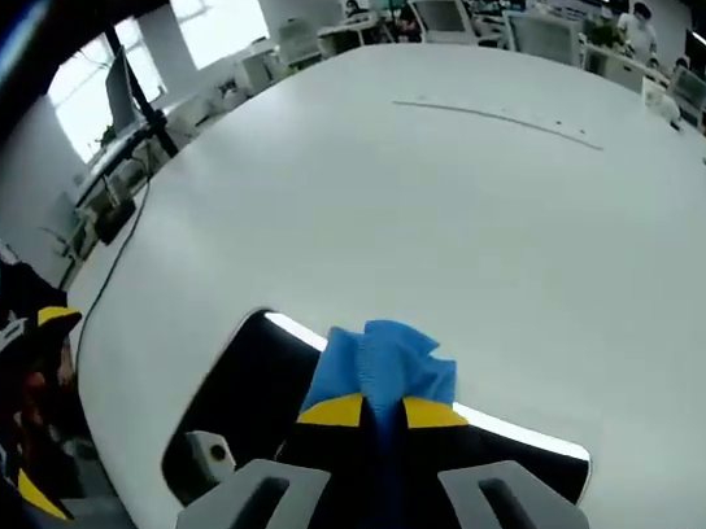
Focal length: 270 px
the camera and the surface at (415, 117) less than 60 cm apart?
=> yes
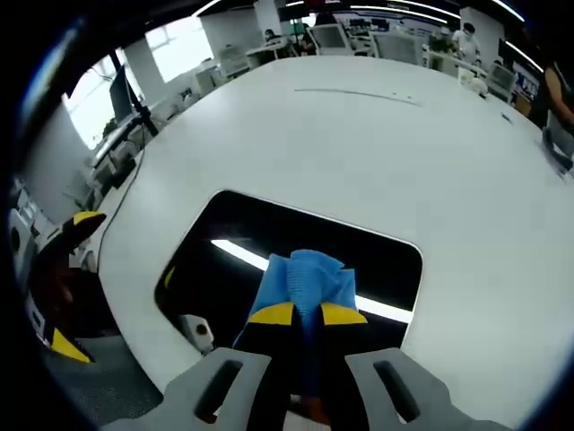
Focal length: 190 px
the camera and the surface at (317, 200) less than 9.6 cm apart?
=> no
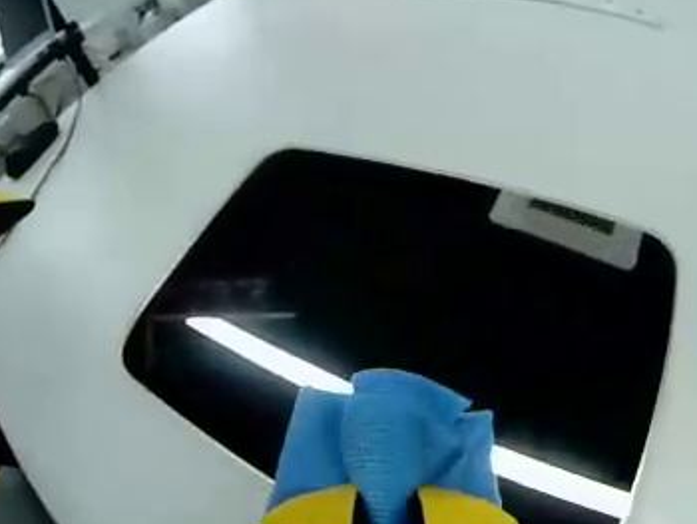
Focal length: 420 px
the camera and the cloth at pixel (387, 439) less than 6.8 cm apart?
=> no
